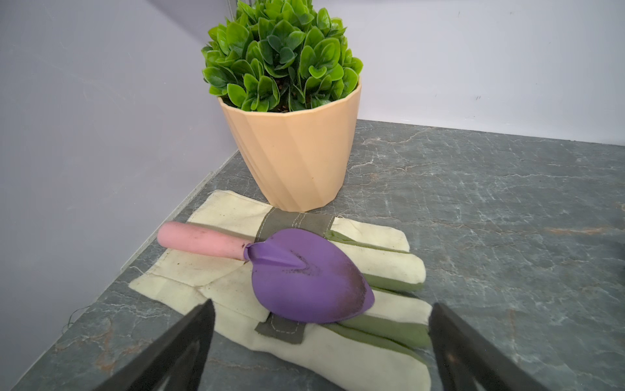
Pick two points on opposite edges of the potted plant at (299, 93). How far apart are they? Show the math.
True size ≈ 13.8 cm
Opposite edges: (230, 129), (361, 62)
Size in the image = √((361 − 230)² + (129 − 62)²) = 147 px
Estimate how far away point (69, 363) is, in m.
0.168
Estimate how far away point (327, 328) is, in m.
0.165
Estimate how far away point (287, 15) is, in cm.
16.9
